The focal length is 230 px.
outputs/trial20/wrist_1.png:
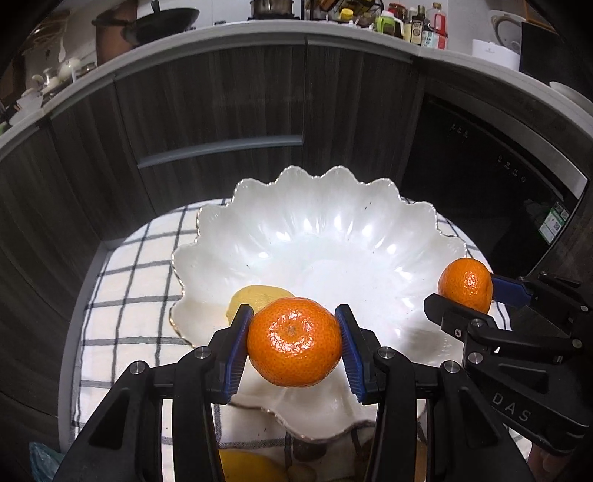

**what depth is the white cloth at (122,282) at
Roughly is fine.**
Depth: 24 centimeters.

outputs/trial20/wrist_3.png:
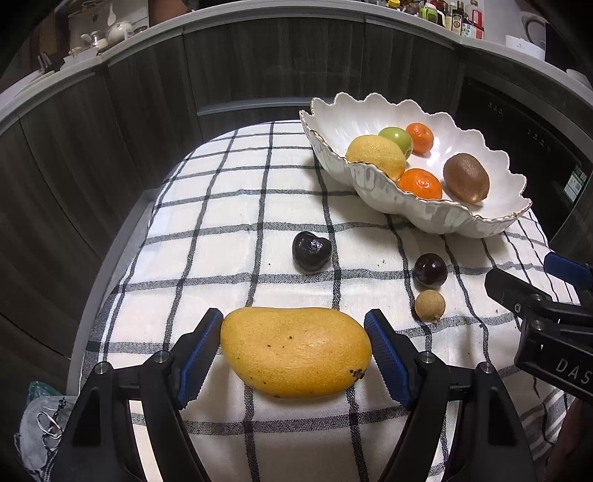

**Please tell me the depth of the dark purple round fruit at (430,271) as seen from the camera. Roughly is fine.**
Around 15 centimeters.

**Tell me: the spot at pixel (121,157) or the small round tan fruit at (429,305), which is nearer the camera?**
The small round tan fruit at (429,305) sits closer.

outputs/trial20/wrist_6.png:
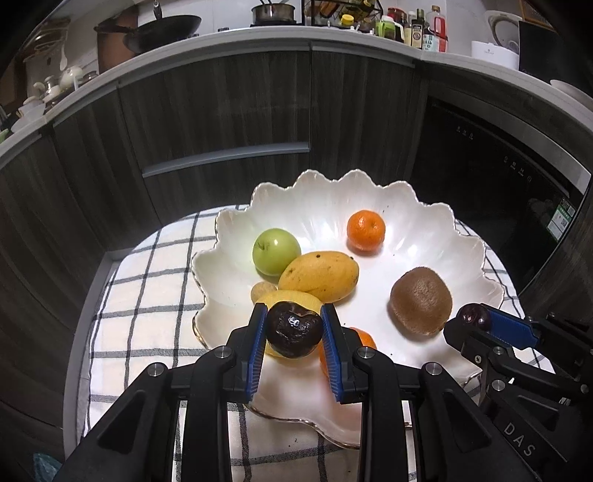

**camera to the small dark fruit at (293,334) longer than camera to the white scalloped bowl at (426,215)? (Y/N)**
N

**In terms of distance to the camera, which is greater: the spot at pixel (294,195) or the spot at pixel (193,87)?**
I think the spot at pixel (193,87).

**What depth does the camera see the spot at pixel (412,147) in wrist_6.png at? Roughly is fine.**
Maybe 70 centimeters.

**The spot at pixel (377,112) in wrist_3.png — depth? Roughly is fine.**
The camera is 29 centimeters from the spot at pixel (377,112) in wrist_3.png.

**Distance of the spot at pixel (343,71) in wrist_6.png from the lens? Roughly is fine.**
Roughly 51 centimeters.

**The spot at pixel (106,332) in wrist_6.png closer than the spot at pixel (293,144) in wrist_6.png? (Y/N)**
Y

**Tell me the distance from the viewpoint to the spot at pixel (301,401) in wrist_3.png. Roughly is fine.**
Roughly 11 centimeters.

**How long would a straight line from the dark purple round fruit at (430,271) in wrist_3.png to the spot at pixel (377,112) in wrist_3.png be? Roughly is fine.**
Around 28 centimeters.

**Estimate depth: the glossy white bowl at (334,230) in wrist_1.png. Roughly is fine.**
About 29 centimeters.

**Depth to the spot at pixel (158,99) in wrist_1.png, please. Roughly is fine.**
48 centimeters from the camera.

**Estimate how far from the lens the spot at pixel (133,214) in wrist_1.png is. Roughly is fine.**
Its depth is about 77 centimeters.

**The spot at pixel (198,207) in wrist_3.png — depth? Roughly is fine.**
Estimated at 22 centimeters.

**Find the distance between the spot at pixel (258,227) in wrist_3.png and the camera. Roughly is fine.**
The spot at pixel (258,227) in wrist_3.png sits about 20 centimeters away.

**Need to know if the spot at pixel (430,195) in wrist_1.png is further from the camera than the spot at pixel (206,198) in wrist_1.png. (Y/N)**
N

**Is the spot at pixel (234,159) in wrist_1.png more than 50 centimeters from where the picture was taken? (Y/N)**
Y

